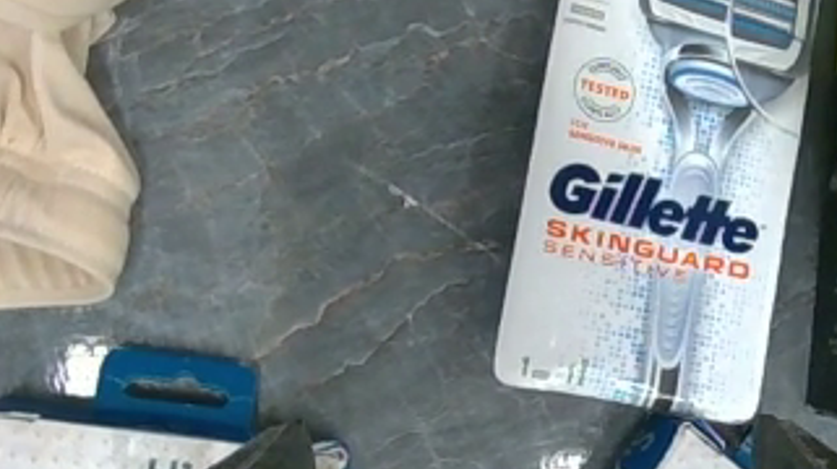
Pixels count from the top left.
What's the sideways direction that gets the gripper clear of the Gillette SkinGuard card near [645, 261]?
left

So if the arm pushes the gripper 100 millimeters forward, do the fingertips end up past the Gillette SkinGuard card or not? Write 1 for yes and 0 for no.
0

